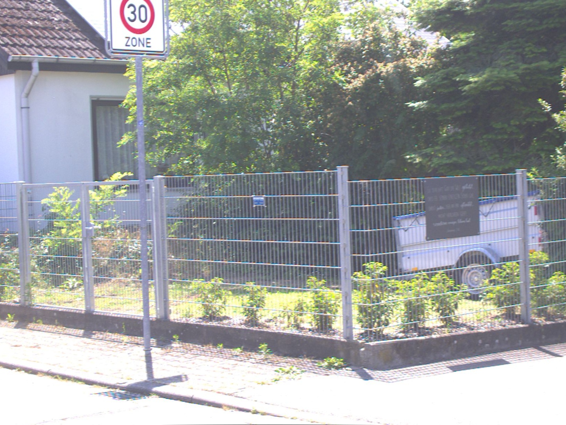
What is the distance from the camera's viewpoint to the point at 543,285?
1145cm

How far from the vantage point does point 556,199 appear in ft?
44.2

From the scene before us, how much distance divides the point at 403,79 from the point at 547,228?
4.07 metres

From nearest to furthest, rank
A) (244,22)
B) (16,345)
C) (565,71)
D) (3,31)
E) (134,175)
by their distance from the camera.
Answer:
1. (16,345)
2. (565,71)
3. (244,22)
4. (3,31)
5. (134,175)

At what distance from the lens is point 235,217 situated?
19231 millimetres

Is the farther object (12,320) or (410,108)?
(410,108)

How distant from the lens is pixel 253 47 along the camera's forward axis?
16.9 m

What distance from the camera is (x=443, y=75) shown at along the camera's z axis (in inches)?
669

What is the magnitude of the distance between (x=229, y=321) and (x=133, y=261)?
5.28 metres

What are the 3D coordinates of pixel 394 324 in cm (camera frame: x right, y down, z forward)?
(94, 94, 1026)

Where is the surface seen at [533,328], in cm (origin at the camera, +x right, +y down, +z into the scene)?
(232, 107, 1127)

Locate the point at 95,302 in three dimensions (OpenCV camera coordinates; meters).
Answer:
(-2.29, 1.08, 14.72)

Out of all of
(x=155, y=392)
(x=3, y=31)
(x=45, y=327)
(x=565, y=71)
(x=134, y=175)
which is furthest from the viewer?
(x=134, y=175)

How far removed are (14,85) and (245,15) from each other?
4858mm

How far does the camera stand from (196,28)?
17.6 meters

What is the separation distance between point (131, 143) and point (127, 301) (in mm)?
6689

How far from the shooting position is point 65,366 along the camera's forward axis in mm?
10847

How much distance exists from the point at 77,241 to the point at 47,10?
5405mm

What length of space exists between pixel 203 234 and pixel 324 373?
9622mm

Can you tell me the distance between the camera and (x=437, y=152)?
1773 centimetres

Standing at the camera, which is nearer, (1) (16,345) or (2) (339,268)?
(1) (16,345)

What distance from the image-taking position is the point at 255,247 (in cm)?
1855
